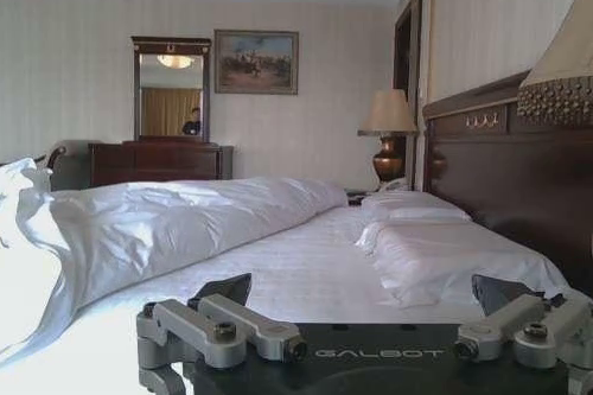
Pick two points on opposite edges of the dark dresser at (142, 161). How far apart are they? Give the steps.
Physical span ≈ 117.6 cm
Edges: (91, 164), (231, 157)
Apparent span = √((231 − 91)² + (164 − 157)²) = 140 px
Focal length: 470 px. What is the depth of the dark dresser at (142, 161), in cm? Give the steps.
Distance = focal length × physical span / apparent span = 470 × 117.6 / 140 = 394.8 cm
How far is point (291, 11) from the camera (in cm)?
439.1
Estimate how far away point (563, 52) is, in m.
0.544
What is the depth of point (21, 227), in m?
0.986
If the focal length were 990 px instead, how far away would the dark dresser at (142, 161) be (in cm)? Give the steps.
Distance = focal length × physical span / apparent span = 990 × 117.6 / 140 = 831.6 cm
